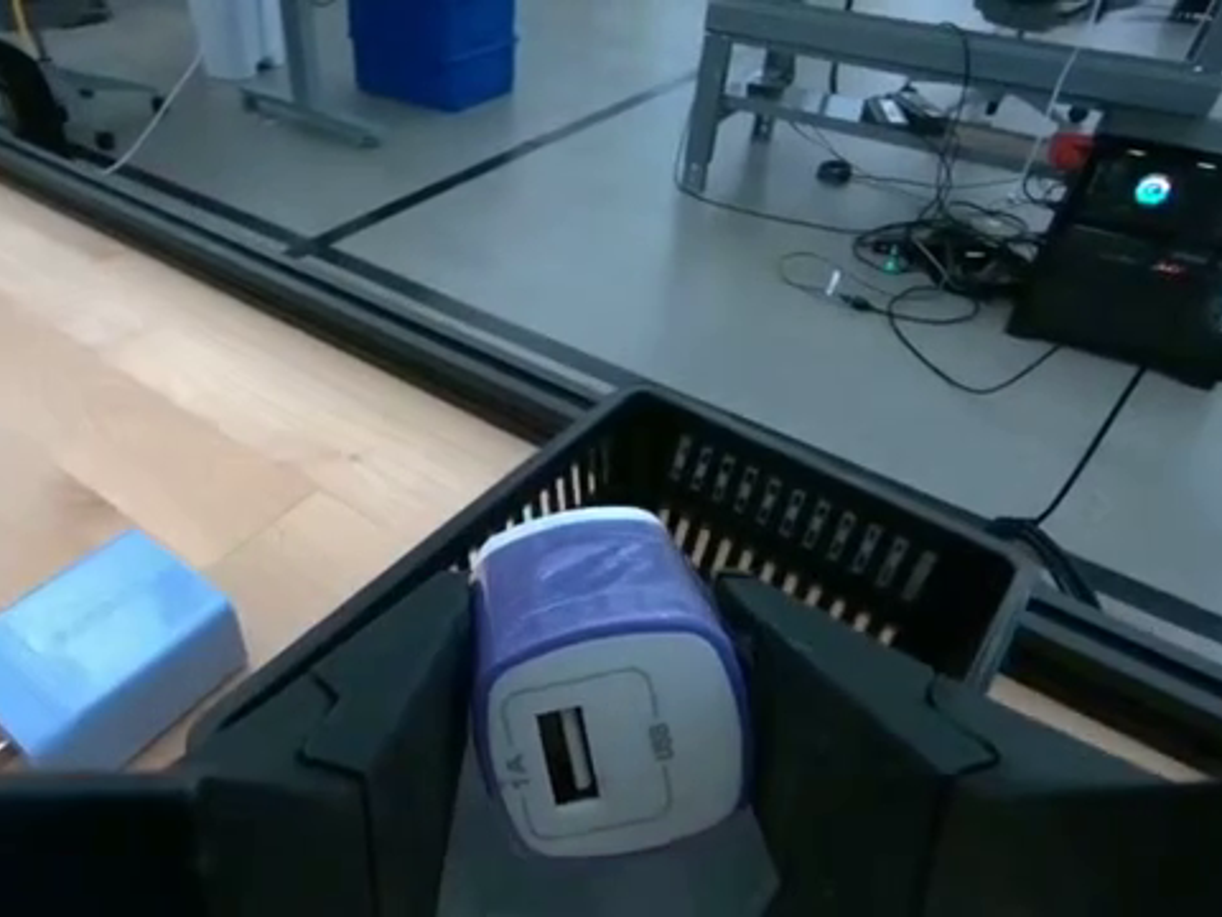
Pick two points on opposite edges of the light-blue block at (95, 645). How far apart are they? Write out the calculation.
True size ≈ 4.9 cm
Edge pixels: (43, 583), (164, 728)
Size in pixels = sqrt((164 - 43)^2 + (728 - 583)^2) = 189 px
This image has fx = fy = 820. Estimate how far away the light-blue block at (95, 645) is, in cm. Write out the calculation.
Distance = focal length * true size / size in pixels = 820 * 4.9 / 189 = 21.3 cm
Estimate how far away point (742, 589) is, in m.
0.10
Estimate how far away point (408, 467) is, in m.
0.29
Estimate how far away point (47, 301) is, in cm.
36.6
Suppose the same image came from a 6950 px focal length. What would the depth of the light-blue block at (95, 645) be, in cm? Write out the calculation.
Distance = focal length * true size / size in pixels = 6950 * 4.9 / 189 = 180.2 cm
